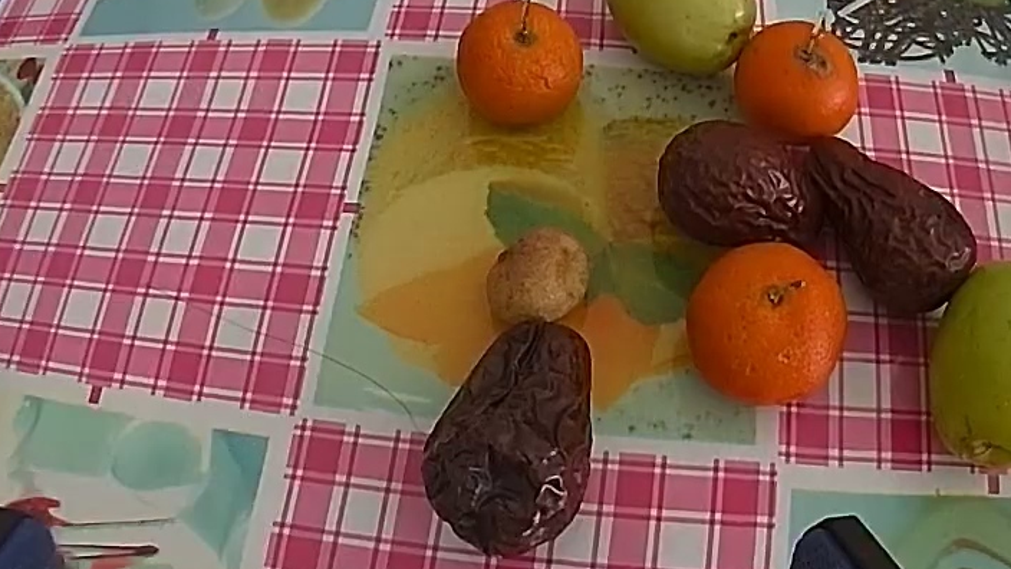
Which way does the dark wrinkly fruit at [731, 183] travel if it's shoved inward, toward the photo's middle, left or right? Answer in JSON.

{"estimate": "left"}

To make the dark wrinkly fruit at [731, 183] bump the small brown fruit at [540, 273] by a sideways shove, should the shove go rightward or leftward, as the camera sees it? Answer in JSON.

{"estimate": "leftward"}

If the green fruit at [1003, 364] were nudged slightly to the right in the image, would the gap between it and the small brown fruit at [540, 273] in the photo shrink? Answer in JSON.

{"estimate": "no"}

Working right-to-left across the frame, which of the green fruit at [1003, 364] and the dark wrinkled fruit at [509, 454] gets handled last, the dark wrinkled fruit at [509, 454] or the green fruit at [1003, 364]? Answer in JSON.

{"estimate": "the dark wrinkled fruit"}

